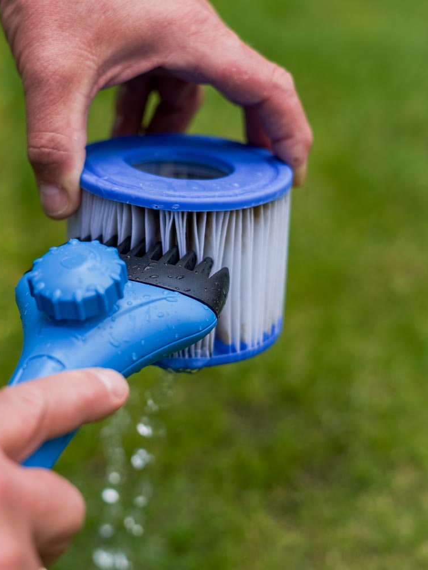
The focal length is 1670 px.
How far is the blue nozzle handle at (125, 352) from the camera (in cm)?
67.8
